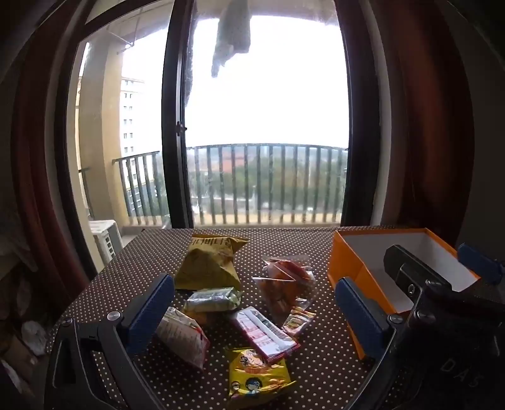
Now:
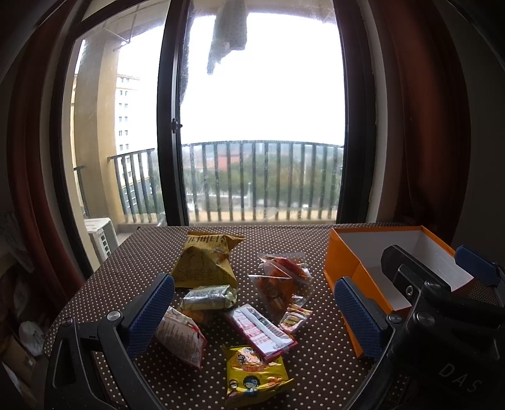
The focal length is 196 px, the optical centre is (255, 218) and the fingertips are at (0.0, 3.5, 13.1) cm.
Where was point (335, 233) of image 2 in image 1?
[339, 235]
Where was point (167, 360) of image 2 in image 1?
[170, 361]
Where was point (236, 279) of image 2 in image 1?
[240, 282]
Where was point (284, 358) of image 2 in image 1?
[287, 361]
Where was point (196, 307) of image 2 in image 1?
[199, 309]
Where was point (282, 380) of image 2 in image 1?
[284, 382]
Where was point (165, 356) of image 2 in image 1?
[168, 357]
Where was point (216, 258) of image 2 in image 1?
[220, 261]
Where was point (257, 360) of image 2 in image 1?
[259, 362]
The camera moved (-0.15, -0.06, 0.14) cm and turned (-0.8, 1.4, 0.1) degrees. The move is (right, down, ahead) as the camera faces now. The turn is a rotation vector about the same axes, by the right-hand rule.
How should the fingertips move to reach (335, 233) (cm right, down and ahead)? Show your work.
Match in image 1: (339, 235)
Lens distortion: small
Without the rotation = (339, 235) rotated by (0.8, -1.4, -0.1) degrees = (333, 232)
Disparity in x = 333 - 335 = -2 px, too small to triangulate
Estimated depth ~ 34.8 cm
Right of the camera ~ 15.1 cm
Down from the camera ~ 2.8 cm
Offset = (right, down, depth) - fingertips = (15.1, 2.8, 34.8) - (0.0, 3.5, 13.1) = (15.1, -0.7, 21.7) cm
Between the fingers? no
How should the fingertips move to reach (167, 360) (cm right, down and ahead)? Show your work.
Match in image 1: (170, 361)
Lens distortion: too large to triangulate
Estimated depth ~ 21.1 cm
Right of the camera ~ -13.1 cm
Down from the camera ~ 21.1 cm
Offset = (right, down, depth) - fingertips = (-13.1, 21.1, 21.1) - (0.0, 3.5, 13.1) = (-13.1, 17.6, 8.0) cm
Between the fingers? no
